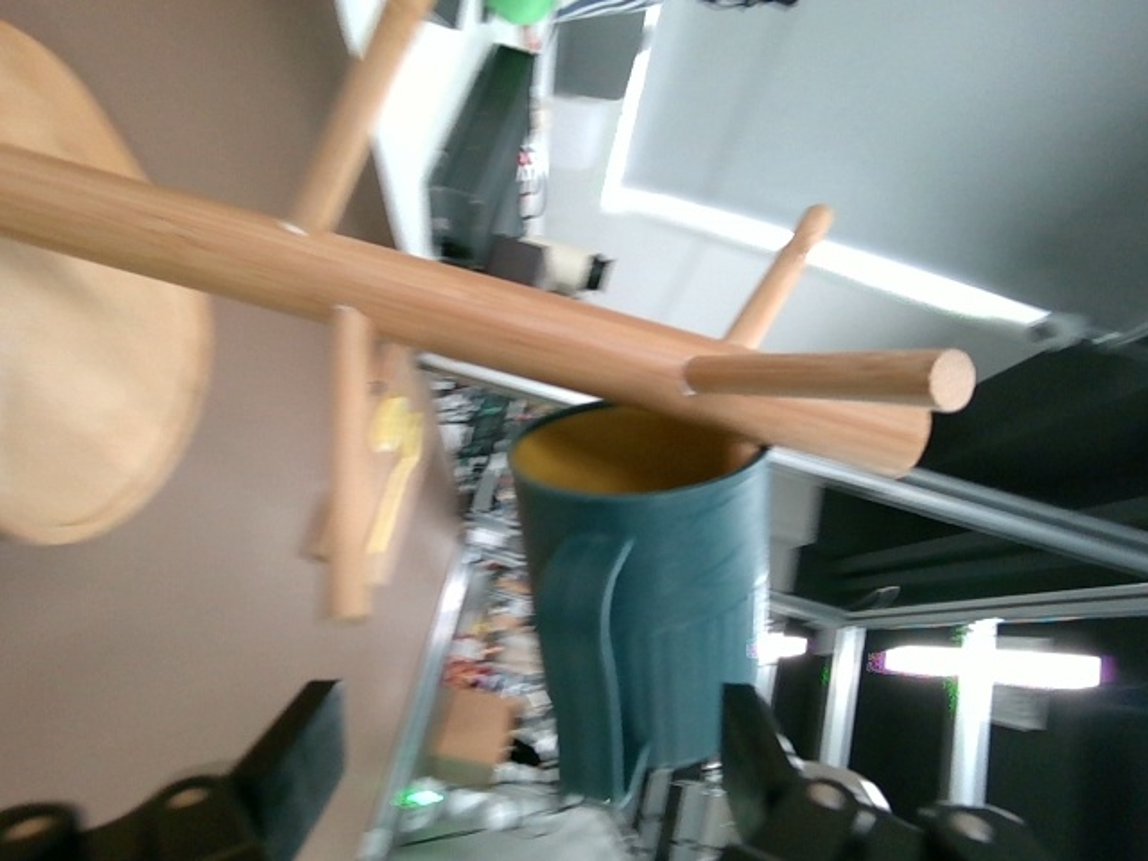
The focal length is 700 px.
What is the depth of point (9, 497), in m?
0.253
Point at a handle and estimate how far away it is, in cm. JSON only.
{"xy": [580, 578], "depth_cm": 17.1}
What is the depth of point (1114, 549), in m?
0.880
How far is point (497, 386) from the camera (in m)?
0.851
